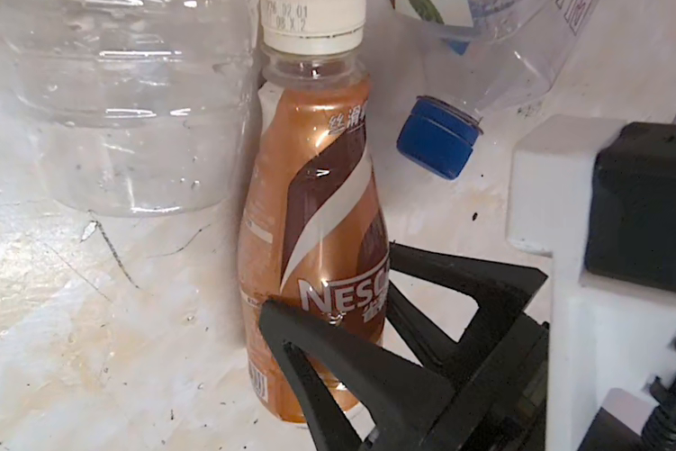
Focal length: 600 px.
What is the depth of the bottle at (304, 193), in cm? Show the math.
True size ≈ 4.6 cm
Edge pixels: (247, 193), (377, 193)
Size in the image = 377 - 247 = 130 px
Depth = focal length · true size / size in the image = 600 · 4.6 / 130 = 21.2 cm
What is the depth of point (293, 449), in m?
0.357
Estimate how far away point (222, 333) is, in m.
0.272
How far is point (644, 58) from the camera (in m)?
0.433
